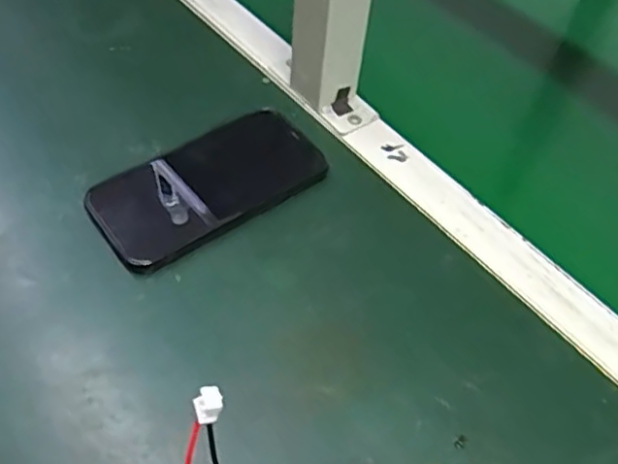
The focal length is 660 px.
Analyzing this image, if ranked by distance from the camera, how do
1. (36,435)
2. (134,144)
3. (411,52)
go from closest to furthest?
(36,435) < (134,144) < (411,52)

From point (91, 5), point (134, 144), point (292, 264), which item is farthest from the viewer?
point (91, 5)

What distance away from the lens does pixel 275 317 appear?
40.5cm

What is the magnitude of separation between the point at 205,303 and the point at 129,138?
0.488 feet

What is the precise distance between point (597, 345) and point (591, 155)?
588 millimetres

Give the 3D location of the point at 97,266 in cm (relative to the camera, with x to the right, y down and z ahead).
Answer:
(-13.3, 2.2, 41.3)

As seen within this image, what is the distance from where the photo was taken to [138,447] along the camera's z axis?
0.34 m

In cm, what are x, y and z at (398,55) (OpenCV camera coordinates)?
(11.8, -23.2, 86.4)

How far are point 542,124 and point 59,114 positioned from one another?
0.66 meters

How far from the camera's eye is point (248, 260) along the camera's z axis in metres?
0.42

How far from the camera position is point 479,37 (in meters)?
0.83

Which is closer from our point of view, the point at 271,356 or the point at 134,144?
the point at 271,356

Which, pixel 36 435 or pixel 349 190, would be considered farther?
pixel 349 190

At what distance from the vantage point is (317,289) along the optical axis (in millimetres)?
420

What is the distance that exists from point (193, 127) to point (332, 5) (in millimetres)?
132

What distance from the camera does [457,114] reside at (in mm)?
925

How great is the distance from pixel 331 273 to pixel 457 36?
518 millimetres

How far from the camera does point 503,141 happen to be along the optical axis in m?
0.94

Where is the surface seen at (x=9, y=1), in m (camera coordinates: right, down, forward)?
(-0.268, -0.206, 0.586)

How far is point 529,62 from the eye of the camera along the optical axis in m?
0.84

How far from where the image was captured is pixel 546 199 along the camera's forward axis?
3.214 ft

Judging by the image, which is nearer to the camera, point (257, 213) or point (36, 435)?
point (36, 435)

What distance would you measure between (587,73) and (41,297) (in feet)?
2.37
